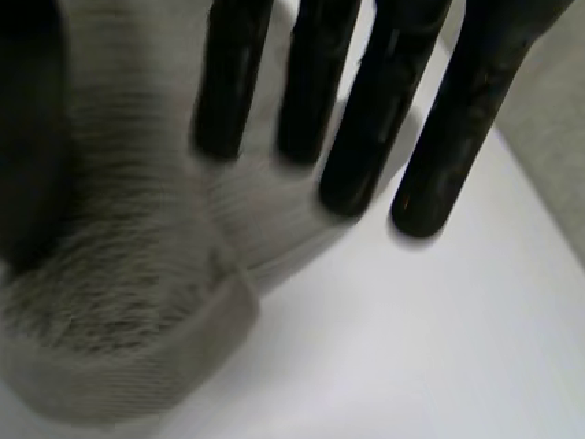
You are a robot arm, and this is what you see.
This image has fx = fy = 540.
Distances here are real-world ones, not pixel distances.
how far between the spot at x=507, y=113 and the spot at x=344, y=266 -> 48.0 centimetres
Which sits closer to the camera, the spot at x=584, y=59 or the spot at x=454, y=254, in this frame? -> the spot at x=454, y=254
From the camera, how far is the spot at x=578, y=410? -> 41.1 centimetres
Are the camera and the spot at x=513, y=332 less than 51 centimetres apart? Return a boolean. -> true
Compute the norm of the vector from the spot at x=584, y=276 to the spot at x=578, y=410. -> 25.1 centimetres
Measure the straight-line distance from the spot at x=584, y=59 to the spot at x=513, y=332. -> 38.5 centimetres
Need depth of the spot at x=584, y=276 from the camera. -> 62.3 centimetres
